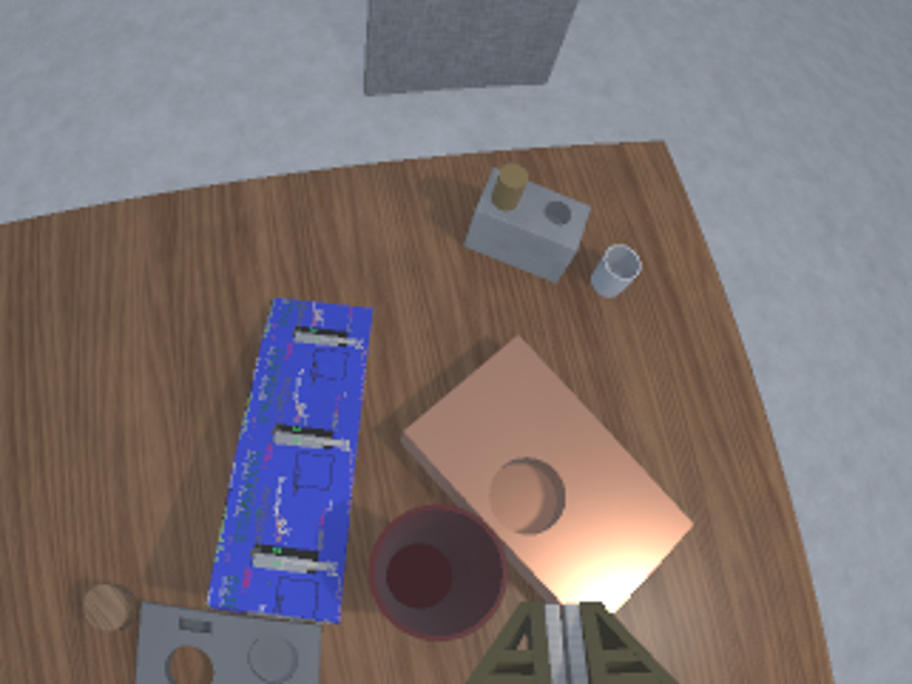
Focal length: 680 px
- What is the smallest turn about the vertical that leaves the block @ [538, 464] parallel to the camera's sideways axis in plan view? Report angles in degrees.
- about 48 deg
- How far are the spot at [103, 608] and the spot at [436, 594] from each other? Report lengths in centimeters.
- about 22 cm
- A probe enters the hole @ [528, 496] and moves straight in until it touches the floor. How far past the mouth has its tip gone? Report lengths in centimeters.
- about 2 cm
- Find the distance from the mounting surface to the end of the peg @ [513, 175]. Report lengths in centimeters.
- about 3 cm
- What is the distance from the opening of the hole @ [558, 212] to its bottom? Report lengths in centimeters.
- about 2 cm
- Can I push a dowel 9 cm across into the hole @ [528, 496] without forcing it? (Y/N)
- N
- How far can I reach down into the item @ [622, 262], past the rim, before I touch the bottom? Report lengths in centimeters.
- about 3 cm
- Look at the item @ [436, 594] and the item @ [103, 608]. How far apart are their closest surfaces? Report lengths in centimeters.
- about 17 cm
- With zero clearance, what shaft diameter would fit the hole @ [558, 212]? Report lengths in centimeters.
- about 2 cm
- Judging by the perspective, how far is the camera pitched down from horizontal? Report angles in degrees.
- about 68 deg
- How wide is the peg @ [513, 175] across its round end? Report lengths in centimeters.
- about 2 cm
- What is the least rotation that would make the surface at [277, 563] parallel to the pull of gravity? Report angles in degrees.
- about 71 deg
